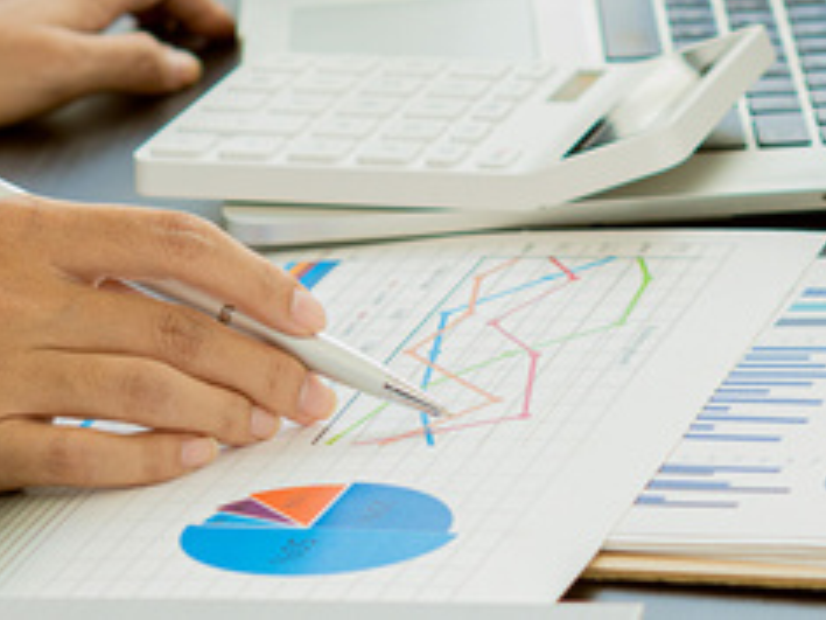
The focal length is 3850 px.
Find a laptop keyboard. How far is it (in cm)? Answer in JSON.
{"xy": [803, 12], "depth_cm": 122.2}
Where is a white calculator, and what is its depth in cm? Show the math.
Location: (446, 127)
Endpoints: (138, 155), (775, 57)
Size in pixels = √((775 - 138)² + (155 - 57)²) = 644 px
Actual size ≈ 18.4 cm
Distance = focal length · actual size / size in pixels = 3850 · 18.4 / 644 = 110.0 cm
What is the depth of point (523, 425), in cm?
95.7
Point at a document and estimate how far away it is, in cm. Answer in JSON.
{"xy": [369, 474], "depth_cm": 94.4}
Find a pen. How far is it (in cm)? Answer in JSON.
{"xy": [229, 317], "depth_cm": 98.0}
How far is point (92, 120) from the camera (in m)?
1.223
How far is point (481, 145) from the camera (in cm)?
109.1
